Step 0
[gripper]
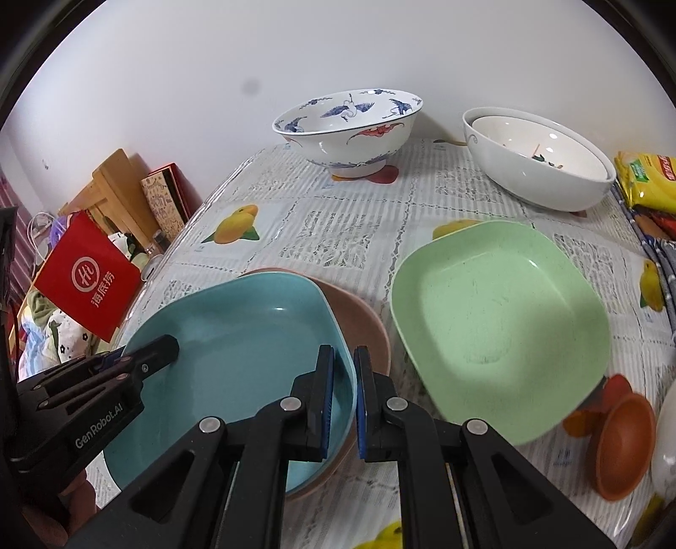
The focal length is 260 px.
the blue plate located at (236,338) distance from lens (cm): 16.1
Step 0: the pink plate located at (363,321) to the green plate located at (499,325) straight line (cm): 9.7
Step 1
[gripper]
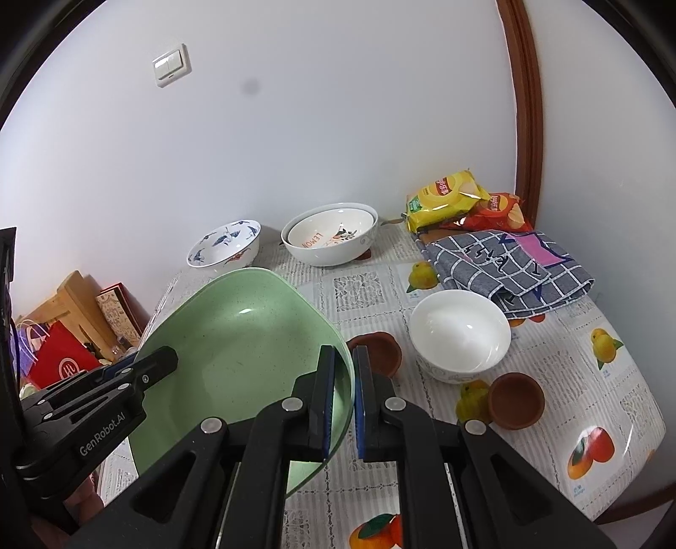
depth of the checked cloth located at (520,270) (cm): 36.4
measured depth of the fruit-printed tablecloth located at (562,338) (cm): 27.9
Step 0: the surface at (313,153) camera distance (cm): 25.0
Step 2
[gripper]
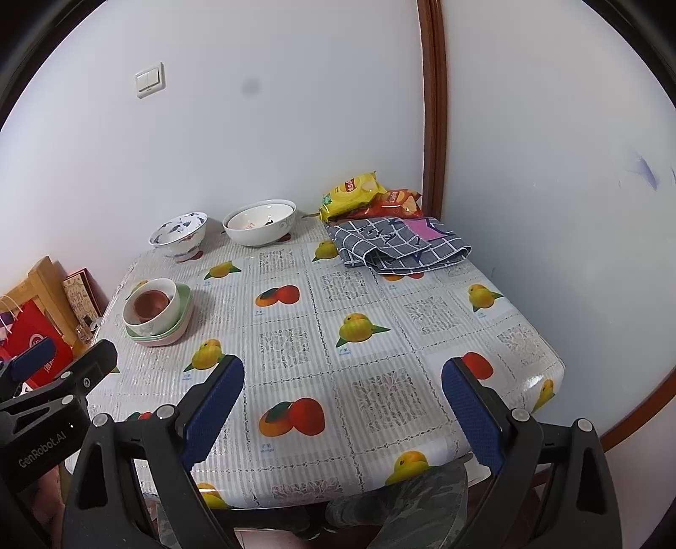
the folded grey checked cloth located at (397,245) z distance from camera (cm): 54.2
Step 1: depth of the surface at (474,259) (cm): 39.6
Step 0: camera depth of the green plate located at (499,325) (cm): 15.8
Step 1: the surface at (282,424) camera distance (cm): 6.7
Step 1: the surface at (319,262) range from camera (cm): 47.7
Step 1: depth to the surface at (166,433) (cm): 12.3
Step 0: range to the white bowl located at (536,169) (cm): 16.1
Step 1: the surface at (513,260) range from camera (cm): 38.2
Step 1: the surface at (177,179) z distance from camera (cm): 51.0
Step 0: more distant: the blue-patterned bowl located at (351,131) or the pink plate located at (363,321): blue-patterned bowl
